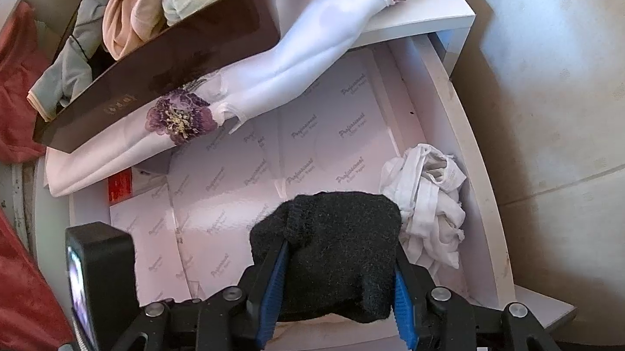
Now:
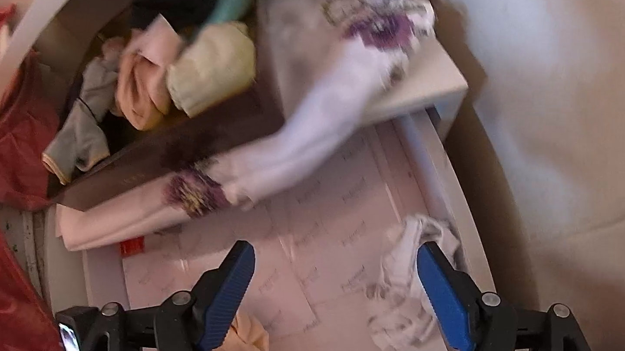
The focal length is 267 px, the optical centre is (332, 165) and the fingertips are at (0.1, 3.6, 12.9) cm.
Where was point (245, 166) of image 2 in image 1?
[236, 82]
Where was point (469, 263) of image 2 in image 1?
[477, 201]
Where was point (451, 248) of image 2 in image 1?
[458, 181]
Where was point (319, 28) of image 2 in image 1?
out of view
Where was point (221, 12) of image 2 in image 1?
out of view
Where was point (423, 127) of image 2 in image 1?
[428, 56]
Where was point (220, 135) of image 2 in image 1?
[212, 54]
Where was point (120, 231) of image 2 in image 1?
[104, 165]
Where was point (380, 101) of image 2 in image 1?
[382, 19]
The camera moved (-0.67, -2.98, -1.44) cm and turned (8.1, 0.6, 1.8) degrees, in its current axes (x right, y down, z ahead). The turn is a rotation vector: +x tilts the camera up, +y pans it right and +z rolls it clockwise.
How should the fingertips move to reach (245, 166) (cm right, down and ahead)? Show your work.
Same point in image 1: (236, 82)
Lens distortion: too large to triangulate
Depth ≈ 17.8 cm
Right of the camera ≈ -6.0 cm
Down from the camera ≈ 0.1 cm
Offset = (right, down, depth) - fingertips = (-6.0, 0.1, 17.8) - (0.1, 3.6, 12.9) = (-6.1, -3.5, 4.9) cm
If I closed now, would that point be between the fingertips? no
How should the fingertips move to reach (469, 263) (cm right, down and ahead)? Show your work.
Same point in image 1: (477, 201)
Lens distortion: too large to triangulate
Depth ≈ 21.2 cm
Right of the camera ≈ 12.8 cm
Down from the camera ≈ 9.2 cm
Offset = (right, down, depth) - fingertips = (12.8, 9.2, 21.2) - (0.1, 3.6, 12.9) = (12.7, 5.6, 8.3) cm
If I closed now, would that point be between the fingertips? no
